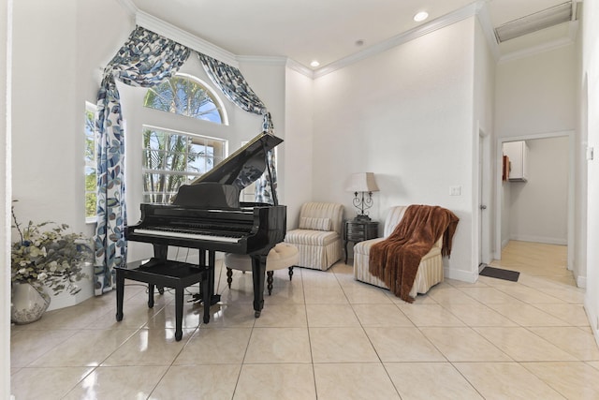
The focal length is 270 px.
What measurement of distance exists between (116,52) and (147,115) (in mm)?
764

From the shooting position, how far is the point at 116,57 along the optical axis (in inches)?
120

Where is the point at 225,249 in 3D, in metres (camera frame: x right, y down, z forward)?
(-0.62, 0.41, 2.24)

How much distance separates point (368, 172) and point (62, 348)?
12.6 ft

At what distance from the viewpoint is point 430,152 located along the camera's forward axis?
12.1ft

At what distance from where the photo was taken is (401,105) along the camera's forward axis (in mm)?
3982

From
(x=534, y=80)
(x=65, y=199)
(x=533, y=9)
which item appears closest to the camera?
(x=65, y=199)

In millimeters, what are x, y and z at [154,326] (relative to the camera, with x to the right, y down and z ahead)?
(-1203, 1051, 2242)

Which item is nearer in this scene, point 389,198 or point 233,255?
point 233,255

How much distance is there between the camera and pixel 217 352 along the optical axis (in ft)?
6.23

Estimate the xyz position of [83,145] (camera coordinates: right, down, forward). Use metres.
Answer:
(-2.23, -0.56, 2.79)

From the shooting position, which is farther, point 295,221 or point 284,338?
point 295,221

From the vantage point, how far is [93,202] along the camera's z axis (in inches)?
122

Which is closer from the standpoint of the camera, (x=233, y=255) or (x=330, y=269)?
(x=233, y=255)

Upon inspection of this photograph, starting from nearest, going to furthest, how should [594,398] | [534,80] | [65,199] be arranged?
[594,398] → [65,199] → [534,80]

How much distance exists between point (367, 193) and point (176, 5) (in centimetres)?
358

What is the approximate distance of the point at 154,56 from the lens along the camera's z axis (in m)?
3.47

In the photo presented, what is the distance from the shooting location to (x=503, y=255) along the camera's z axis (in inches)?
189

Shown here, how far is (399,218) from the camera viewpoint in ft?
12.1

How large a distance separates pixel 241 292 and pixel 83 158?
85.5 inches

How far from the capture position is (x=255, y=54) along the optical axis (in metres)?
4.43

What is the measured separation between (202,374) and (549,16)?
214 inches

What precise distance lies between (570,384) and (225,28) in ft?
15.8
